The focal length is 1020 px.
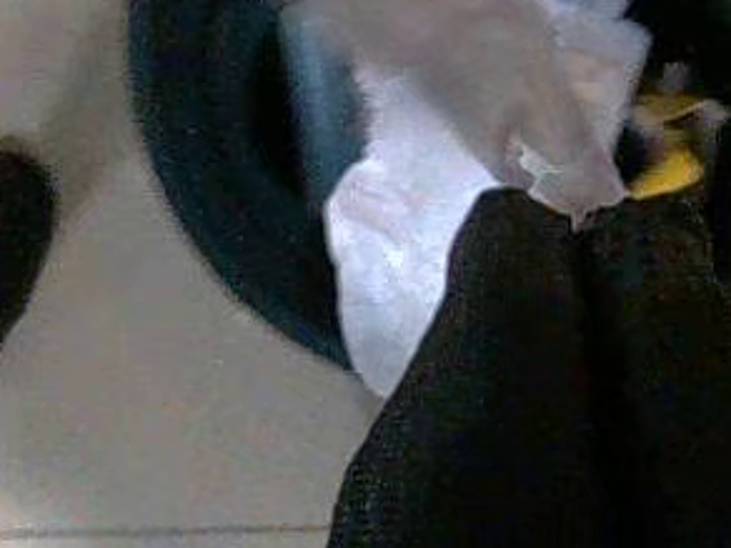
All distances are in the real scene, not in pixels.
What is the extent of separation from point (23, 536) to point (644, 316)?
2.071 feet

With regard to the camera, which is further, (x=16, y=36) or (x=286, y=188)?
(x=16, y=36)

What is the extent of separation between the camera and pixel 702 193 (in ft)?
1.346

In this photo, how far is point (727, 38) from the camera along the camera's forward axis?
445 millimetres

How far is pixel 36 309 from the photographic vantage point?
0.632m

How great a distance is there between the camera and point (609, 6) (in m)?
0.502

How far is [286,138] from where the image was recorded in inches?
19.33

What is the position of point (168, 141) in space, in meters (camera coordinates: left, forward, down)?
(0.073, 0.391, -0.051)

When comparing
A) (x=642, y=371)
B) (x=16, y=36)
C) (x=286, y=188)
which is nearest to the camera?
(x=642, y=371)

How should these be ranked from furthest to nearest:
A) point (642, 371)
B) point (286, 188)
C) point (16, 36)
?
point (16, 36) → point (286, 188) → point (642, 371)

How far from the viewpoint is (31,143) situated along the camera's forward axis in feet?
2.034

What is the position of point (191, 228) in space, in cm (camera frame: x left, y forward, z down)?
(6.4, 39.1, -1.8)

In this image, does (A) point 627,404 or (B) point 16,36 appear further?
(B) point 16,36

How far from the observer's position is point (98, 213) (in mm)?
618

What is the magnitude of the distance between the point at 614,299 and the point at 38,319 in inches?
23.49

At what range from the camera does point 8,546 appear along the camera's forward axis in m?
0.646

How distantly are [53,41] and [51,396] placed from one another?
0.210 metres

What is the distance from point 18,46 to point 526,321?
599 mm

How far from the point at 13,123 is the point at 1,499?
0.727 ft

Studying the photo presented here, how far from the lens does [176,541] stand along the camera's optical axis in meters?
0.627

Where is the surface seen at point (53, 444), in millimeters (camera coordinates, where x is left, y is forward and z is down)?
(180, 635, 98)

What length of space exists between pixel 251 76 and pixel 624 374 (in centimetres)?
41.9
